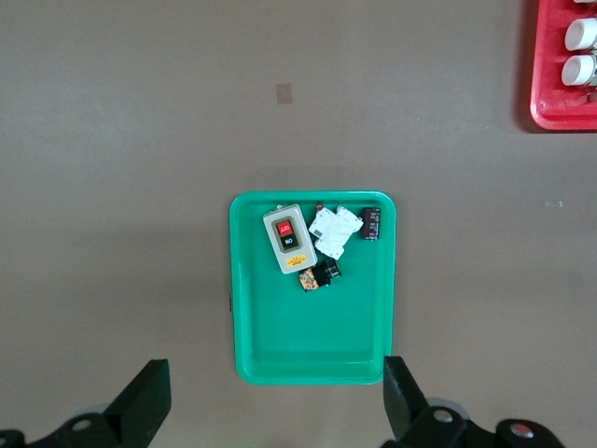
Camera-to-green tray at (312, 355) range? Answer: around 637 mm
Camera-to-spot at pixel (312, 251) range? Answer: around 558 mm
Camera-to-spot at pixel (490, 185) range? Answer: around 581 mm
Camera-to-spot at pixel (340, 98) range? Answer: around 560 mm
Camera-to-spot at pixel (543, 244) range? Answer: around 597 mm
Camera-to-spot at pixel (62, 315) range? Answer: around 630 mm
